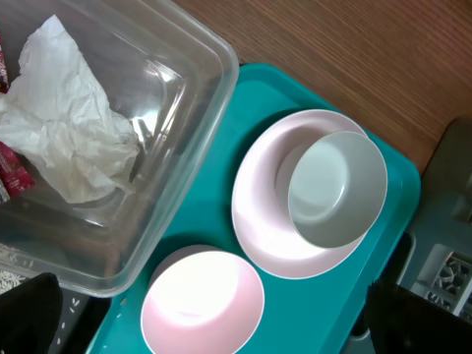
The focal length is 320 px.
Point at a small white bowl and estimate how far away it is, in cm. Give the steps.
Position in the image: (205, 299)
Edge pixels: (145, 299), (264, 299)
Size in the image = 264 - 145 = 119 px
Physical size ~ 11.5 cm
Depth = focal length * physical size / size in the image = 320 * 11.5 / 119 = 30.9 cm
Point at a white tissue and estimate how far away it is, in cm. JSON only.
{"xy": [53, 119], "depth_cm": 24.1}
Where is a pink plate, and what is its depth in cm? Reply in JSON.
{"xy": [276, 249], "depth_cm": 35.9}
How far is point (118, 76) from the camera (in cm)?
27.8
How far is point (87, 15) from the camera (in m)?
0.260
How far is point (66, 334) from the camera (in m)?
0.291
